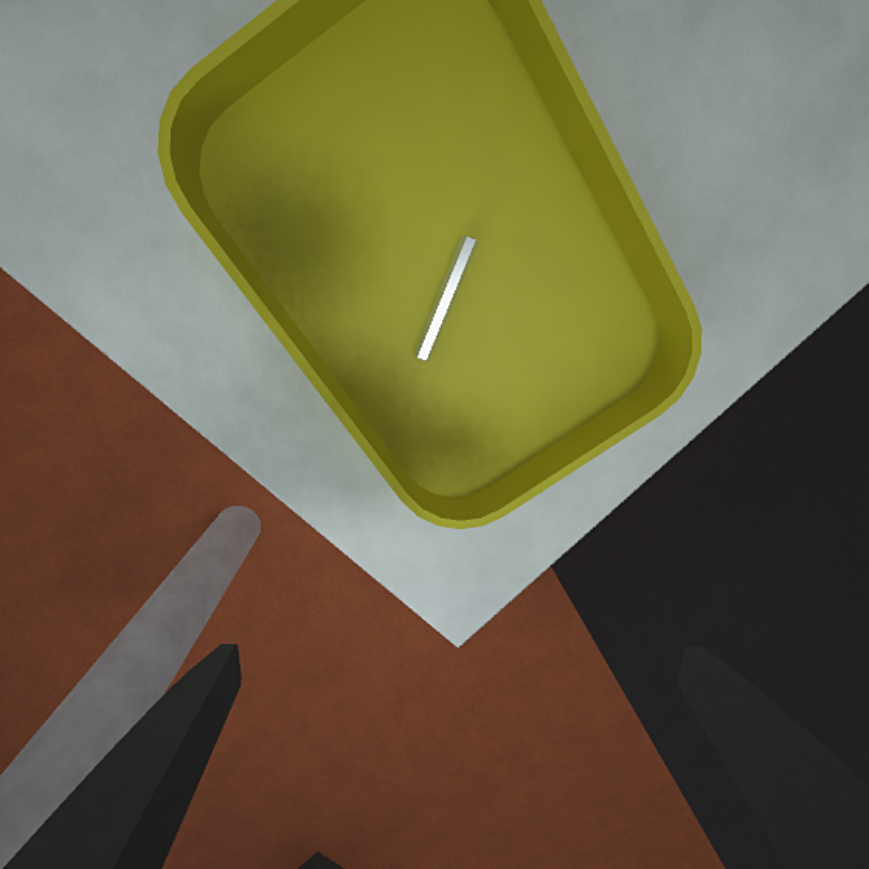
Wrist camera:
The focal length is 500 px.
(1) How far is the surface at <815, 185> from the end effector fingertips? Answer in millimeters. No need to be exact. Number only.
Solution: 299
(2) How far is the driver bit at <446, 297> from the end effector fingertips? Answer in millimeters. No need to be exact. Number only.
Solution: 180
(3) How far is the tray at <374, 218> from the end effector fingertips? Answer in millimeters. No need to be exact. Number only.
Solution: 207
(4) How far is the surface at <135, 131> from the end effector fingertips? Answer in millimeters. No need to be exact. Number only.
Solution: 267
